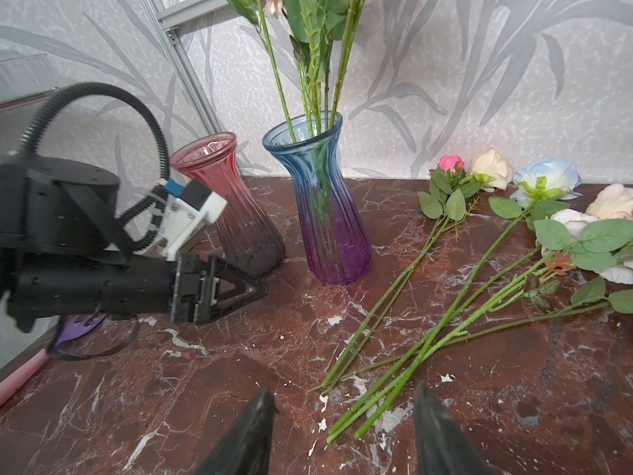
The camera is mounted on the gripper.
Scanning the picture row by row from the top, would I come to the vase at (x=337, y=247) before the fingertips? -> yes
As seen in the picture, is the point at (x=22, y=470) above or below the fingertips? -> below
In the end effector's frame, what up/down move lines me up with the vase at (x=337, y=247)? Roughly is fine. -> 9 cm down
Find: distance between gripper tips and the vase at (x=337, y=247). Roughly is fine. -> 30 cm
